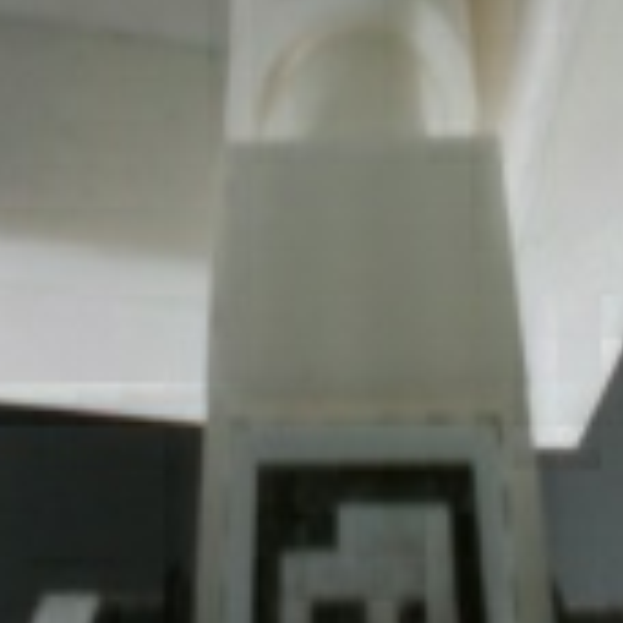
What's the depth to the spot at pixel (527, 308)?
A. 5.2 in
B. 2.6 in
A
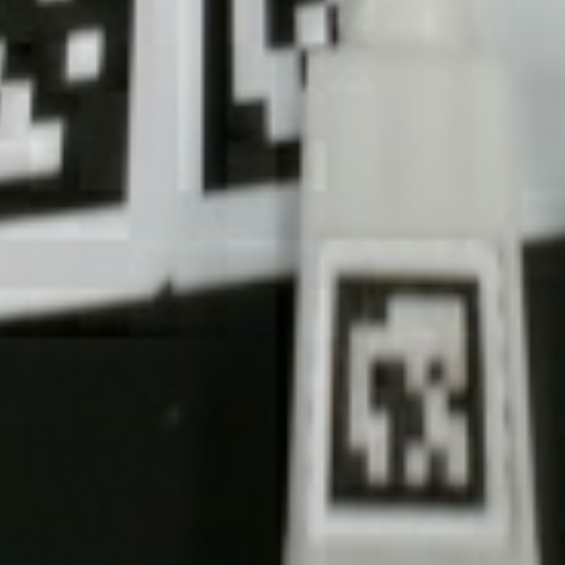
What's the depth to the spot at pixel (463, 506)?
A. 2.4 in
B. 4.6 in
B
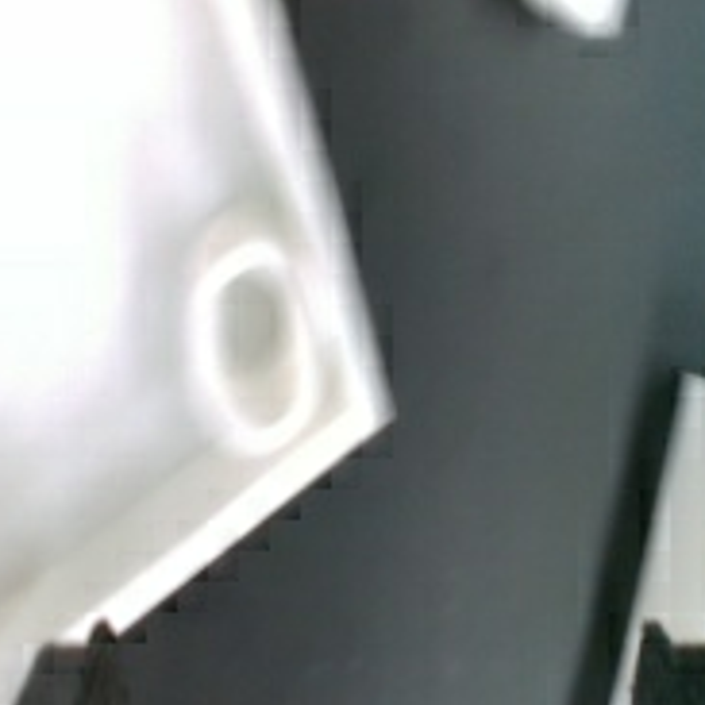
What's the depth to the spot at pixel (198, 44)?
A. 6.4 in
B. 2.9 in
A
